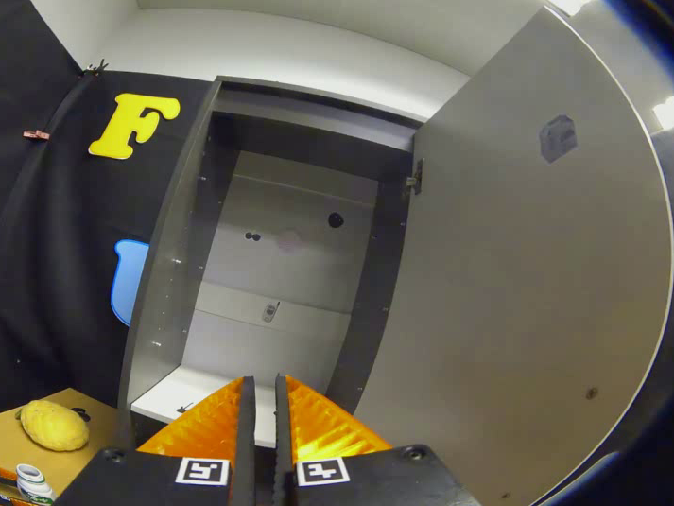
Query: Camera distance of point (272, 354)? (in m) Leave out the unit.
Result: 0.653
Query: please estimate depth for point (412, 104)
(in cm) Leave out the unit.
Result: 126.1
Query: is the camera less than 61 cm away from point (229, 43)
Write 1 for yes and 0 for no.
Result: 0
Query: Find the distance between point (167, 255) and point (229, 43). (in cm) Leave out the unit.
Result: 128.7
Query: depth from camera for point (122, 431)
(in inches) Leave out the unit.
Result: 12.6
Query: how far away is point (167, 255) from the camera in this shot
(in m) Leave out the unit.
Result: 0.429
